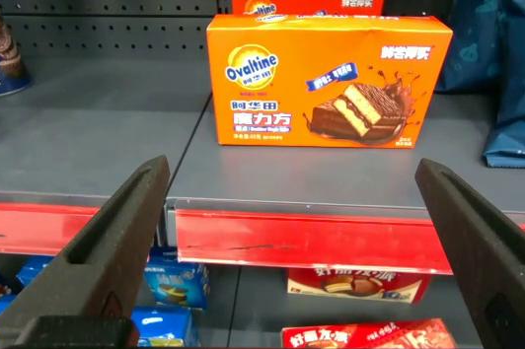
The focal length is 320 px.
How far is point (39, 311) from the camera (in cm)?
6.4
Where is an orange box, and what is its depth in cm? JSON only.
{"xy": [325, 79], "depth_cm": 26.1}
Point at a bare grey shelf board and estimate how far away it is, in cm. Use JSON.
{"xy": [271, 310], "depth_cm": 62.7}
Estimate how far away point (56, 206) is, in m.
0.246
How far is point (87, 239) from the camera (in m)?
0.083
